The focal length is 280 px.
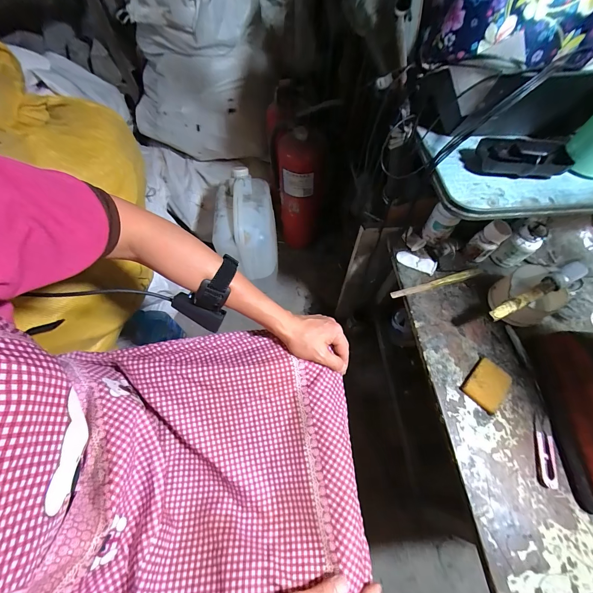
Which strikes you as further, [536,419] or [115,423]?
[536,419]

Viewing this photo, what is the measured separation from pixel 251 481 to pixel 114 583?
16.0cm

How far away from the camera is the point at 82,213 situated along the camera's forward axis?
0.806 feet

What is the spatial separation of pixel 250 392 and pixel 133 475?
0.157 meters

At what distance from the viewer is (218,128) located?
85.3cm

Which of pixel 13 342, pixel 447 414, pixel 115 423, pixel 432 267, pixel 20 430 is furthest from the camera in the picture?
pixel 432 267

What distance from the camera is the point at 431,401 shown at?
2.506 ft

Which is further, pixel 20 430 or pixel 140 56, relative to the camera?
pixel 140 56

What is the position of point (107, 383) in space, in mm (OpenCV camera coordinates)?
(-228, 105, 343)

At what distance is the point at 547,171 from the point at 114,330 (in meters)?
0.770

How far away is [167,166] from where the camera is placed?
3.126 feet

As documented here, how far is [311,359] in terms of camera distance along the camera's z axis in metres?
0.382

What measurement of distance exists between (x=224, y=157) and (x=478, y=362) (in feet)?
2.904

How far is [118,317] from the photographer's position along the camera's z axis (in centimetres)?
58.1

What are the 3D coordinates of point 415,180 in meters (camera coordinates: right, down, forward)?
(0.213, -0.208, 0.508)

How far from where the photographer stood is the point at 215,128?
851mm

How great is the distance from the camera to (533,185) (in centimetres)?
38.2

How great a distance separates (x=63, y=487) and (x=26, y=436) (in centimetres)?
7.0

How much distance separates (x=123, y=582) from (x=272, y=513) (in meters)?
0.162

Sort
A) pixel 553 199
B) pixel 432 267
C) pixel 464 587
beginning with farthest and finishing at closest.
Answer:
pixel 464 587
pixel 432 267
pixel 553 199

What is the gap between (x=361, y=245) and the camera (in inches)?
24.27

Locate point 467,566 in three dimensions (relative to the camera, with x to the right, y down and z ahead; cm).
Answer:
(38.1, 59.9, 63.1)

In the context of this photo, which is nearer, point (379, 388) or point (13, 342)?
point (13, 342)
